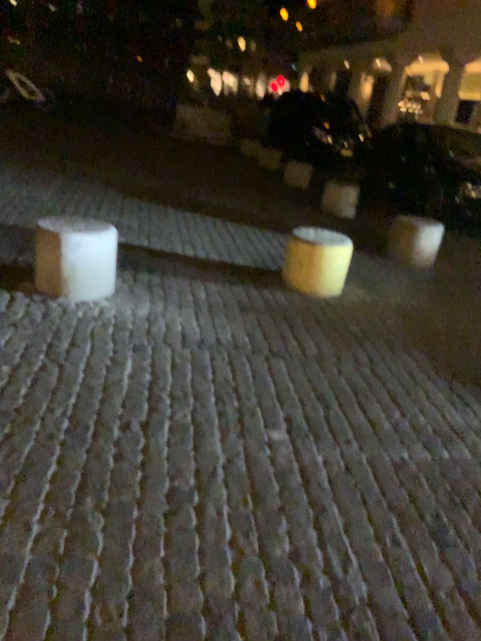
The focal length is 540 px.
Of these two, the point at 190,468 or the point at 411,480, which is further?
the point at 411,480

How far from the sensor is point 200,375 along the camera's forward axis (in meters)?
2.78

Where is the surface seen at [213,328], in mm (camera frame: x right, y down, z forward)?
(-168, 92, 3400)

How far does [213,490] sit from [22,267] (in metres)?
2.50

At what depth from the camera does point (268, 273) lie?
4.57 m

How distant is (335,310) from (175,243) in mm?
1664

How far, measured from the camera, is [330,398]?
2.76m

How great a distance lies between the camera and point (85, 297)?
340 centimetres

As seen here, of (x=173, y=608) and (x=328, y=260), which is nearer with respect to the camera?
(x=173, y=608)

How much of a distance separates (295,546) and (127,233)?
3.67 m

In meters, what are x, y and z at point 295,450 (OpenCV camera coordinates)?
(0.24, 0.58, 2.27)

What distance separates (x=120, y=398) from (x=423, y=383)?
1737 mm

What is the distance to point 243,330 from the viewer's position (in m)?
3.43

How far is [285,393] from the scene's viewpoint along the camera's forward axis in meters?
2.74

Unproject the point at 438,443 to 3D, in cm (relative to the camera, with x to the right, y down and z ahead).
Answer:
(92, 60, 250)

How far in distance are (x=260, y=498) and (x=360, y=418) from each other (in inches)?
33.3

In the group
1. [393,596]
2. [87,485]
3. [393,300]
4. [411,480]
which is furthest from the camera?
[393,300]

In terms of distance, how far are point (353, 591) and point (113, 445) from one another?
1.02 meters

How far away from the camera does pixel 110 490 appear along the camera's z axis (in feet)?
6.15

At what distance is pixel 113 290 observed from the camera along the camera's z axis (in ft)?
11.9

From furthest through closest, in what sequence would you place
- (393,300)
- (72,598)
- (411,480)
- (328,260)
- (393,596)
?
(393,300) > (328,260) > (411,480) > (393,596) > (72,598)

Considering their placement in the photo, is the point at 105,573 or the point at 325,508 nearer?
the point at 105,573

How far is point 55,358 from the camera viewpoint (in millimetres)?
2703
